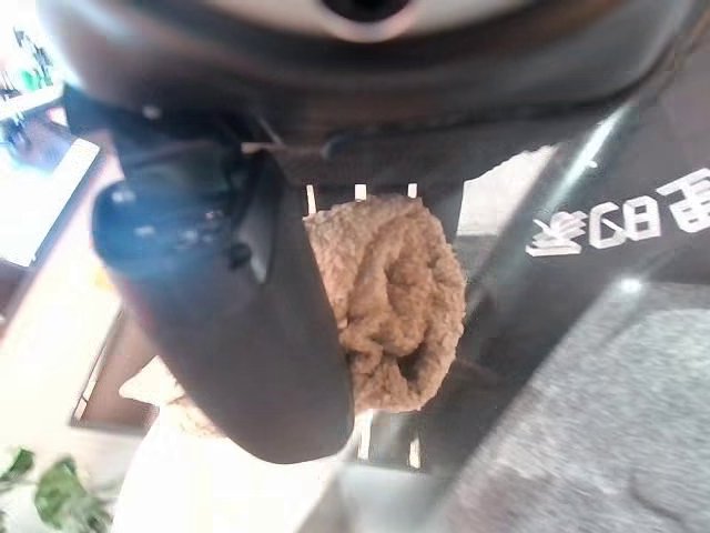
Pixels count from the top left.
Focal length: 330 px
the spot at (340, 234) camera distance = 79 millimetres
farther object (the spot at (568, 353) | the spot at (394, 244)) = the spot at (568, 353)
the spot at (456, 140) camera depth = 57 millimetres
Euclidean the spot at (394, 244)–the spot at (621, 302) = 108 millimetres
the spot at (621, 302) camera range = 130 millimetres
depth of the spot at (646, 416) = 112 millimetres
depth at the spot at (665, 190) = 131 millimetres
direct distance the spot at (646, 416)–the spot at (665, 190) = 88 millimetres
